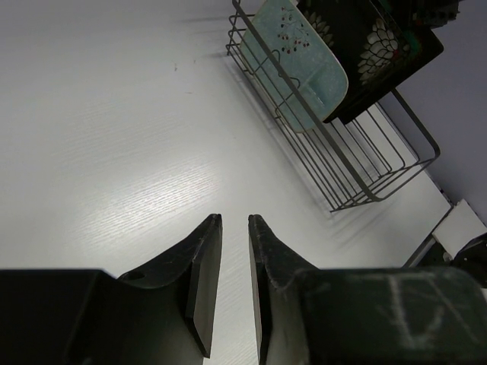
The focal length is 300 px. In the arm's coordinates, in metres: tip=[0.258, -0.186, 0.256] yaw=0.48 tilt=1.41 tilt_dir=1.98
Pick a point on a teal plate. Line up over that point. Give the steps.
Teal plate: at (303, 55)
Spot straight below the gripper: (155, 293)
Gap right in the image ≈ 0.155 m
Gap up in the image ≈ 0.345 m
Image right, in the arm's axes = (cos(yaw), sin(yaw)) = (cos(0.48), sin(0.48)) = (0.887, 0.462)
Image up, in the arm's axes = (-sin(yaw), cos(yaw)) = (-0.462, 0.887)
Move = gap right · image right + gap up · image up = 0.155 · (0.887, 0.462) + 0.345 · (-0.462, 0.887) = (-0.022, 0.378) m
Target = tip + move = (0.258, -0.186) + (-0.022, 0.378) = (0.236, 0.192) m
Distance to move = √((-0.022)² + 0.378²) = 0.379 m
Lined up before moving (within 0.02 m)? 0.379 ≥ 0.02, so no
